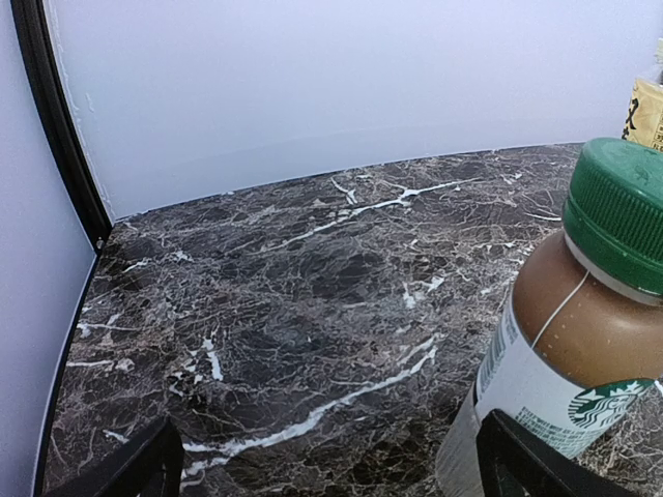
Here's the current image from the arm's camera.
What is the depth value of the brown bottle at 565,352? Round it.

0.06 m

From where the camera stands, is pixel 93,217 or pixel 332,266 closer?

Pixel 332,266

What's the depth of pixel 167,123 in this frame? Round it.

0.39 m

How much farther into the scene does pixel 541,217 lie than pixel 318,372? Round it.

0.12 m

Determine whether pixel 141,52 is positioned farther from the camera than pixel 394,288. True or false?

True

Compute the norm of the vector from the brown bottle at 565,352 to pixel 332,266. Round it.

0.24 m

